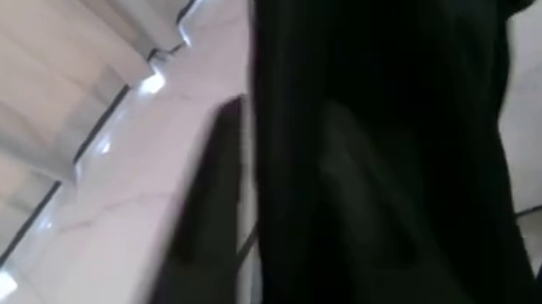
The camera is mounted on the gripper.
camera depth of the point at [105, 222]: 1.44 metres.
Distance (the point at [64, 118], the point at [159, 76]): 0.33 metres.
measured depth of the point at [40, 155]: 1.45 metres.
measured depth of the point at [64, 118]: 1.51 metres.
the point at [40, 155] → the point at [13, 222] length: 0.24 metres.
camera range to the point at [13, 222]: 1.50 metres.
